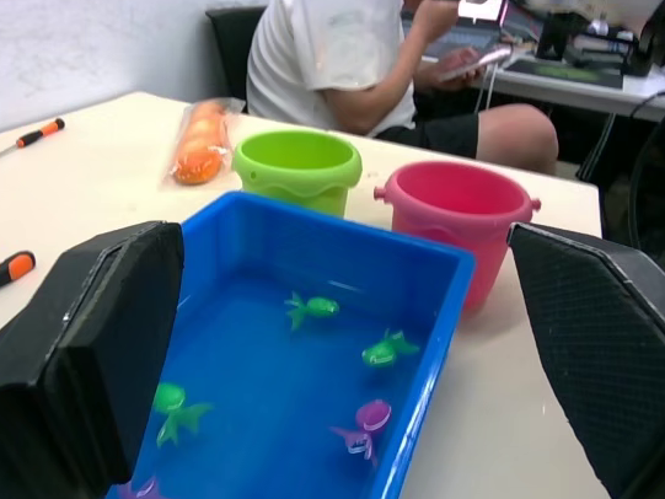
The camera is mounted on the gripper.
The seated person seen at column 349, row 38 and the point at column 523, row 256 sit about 937 mm from each other.
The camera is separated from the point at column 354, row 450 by 245 mm.
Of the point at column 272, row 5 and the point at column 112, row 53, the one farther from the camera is the point at column 272, row 5.
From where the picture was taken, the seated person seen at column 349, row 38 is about 939 mm away.
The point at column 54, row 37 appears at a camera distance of 701 mm.
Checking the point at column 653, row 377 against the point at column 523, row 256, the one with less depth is the point at column 653, row 377.
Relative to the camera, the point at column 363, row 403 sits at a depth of 274 mm.
